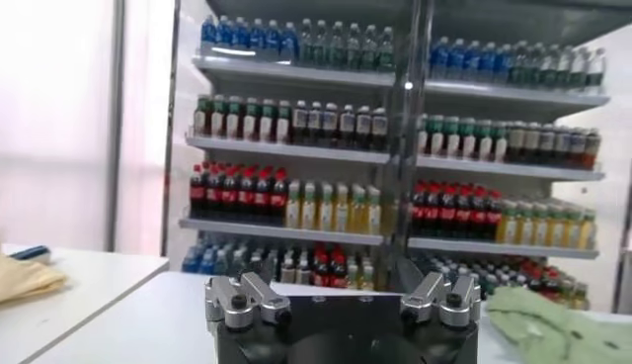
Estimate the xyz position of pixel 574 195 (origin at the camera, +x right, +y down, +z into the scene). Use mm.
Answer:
(1322, 41, 1651)

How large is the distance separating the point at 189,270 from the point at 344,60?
3.849 feet

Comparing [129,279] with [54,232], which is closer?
[129,279]

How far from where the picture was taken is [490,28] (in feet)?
5.30

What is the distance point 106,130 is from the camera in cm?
206.4

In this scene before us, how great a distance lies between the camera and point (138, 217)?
221.7 cm

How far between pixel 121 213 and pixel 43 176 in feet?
1.59

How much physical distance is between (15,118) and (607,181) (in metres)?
3.19

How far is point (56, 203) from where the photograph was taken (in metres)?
2.03

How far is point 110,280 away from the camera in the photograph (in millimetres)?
565

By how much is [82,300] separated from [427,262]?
1.44 metres

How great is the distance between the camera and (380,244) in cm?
146.0

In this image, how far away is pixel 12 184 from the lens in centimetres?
195.9

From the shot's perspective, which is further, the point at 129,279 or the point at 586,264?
the point at 586,264

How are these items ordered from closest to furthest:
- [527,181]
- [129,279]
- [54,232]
[129,279] → [527,181] → [54,232]

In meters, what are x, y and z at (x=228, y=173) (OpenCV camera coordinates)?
(-0.400, -0.062, 1.489)

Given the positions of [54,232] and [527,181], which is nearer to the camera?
[527,181]

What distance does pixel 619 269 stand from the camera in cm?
136.6

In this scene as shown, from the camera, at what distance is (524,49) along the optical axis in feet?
4.96

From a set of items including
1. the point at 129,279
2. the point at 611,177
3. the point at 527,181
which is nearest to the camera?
the point at 129,279

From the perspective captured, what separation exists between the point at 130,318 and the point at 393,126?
123.7cm

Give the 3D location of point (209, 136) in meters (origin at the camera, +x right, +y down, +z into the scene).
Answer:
(-0.479, -0.226, 1.465)

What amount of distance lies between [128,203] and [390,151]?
1785mm
